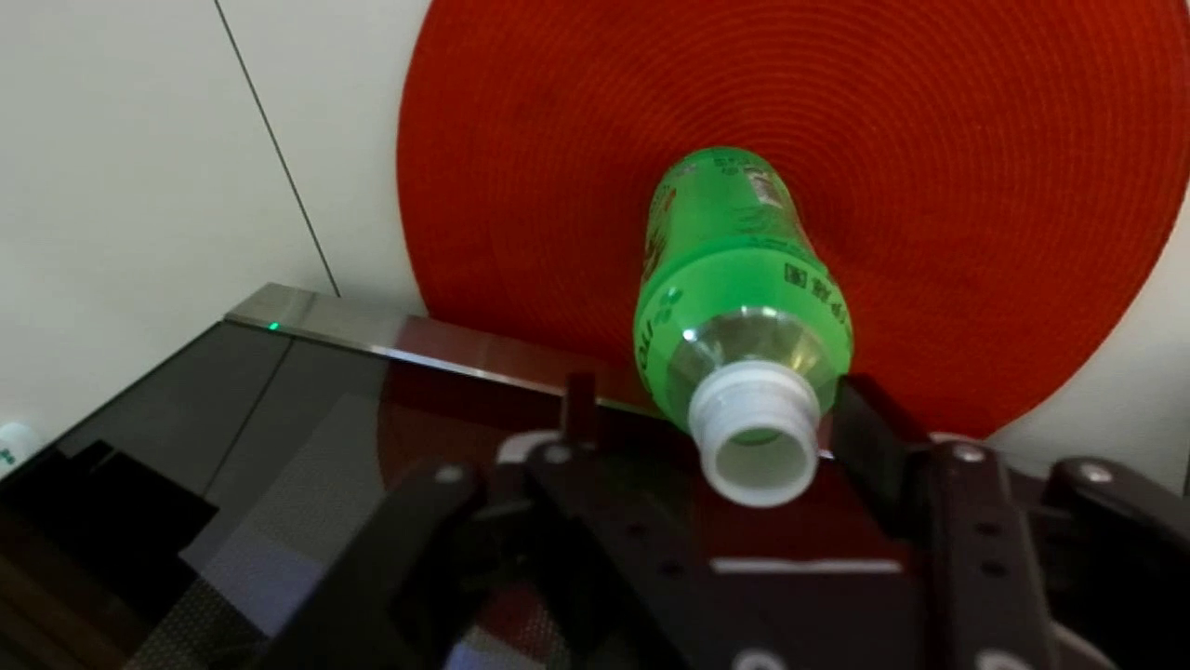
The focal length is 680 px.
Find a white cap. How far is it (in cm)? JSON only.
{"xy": [754, 398], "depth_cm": 17.0}
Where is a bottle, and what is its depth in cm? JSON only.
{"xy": [741, 331], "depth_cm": 18.6}
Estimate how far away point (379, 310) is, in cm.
37.0
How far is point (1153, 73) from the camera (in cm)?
29.4
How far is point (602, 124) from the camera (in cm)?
33.2
